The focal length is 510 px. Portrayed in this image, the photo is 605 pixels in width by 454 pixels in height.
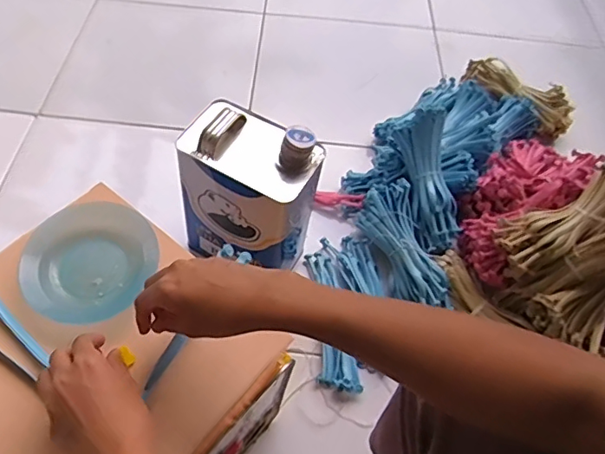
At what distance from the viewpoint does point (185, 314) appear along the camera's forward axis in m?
0.39

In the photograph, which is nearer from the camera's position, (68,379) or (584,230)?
(68,379)

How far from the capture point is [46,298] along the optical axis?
1.530 ft

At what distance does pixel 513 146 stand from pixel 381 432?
574mm

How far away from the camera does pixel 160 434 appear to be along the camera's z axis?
42.1 cm

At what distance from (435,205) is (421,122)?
0.418ft

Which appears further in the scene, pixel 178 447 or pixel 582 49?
pixel 582 49

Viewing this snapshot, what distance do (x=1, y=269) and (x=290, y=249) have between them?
421 millimetres

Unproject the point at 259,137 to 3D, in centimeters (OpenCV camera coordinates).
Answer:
(-5.6, -11.5, 64.5)

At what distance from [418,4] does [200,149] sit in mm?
968

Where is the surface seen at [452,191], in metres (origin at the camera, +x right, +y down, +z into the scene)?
(0.228, -0.057, 0.817)

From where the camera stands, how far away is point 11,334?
44.8cm

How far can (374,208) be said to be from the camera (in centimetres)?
80.2

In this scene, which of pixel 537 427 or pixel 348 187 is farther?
pixel 348 187

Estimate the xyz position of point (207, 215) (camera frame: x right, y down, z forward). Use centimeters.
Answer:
(-13.1, -1.7, 68.7)

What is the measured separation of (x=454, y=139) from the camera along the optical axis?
0.85 m

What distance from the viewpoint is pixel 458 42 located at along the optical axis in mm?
1112

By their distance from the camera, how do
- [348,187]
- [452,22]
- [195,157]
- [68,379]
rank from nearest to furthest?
[68,379], [195,157], [348,187], [452,22]

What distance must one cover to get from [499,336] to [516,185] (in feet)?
1.66

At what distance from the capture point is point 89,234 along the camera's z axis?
494mm

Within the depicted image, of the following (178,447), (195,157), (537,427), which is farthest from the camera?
(195,157)

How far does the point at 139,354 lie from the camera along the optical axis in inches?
18.07

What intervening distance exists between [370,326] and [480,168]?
0.61 meters
